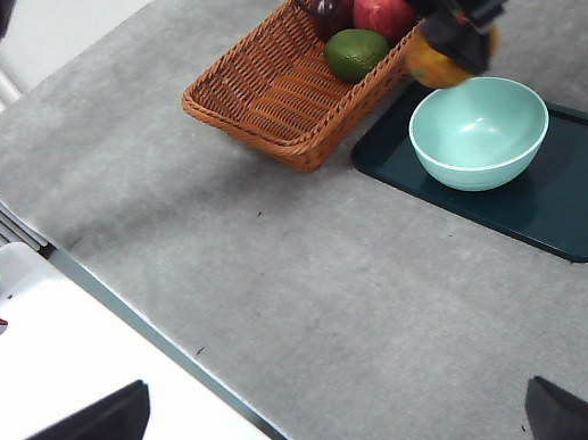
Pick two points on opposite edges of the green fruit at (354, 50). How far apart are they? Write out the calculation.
Physical size ≈ 6.2 cm
Endpoints: (332, 73), (374, 31)
Size in the image = √((374 - 332)² + (73 - 31)²) = 59 px
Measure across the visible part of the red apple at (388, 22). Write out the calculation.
Physical size ≈ 6.8 cm
Endpoints: (354, 22), (414, 22)
Size in the image = 414 - 354 = 60 px
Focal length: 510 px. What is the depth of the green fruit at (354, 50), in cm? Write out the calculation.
Depth = focal length × physical size / size in the image = 510 × 6.2 / 59 = 53.6 cm
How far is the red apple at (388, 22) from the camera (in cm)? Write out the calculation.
Depth = focal length × physical size / size in the image = 510 × 6.8 / 60 = 57.8 cm
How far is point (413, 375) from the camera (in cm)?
40.3
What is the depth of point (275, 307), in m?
0.46
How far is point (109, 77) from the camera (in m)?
0.73
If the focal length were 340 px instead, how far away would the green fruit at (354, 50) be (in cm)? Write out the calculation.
Depth = focal length × physical size / size in the image = 340 × 6.2 / 59 = 35.7 cm
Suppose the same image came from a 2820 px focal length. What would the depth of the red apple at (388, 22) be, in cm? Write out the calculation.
Depth = focal length × physical size / size in the image = 2820 × 6.8 / 60 = 319.6 cm
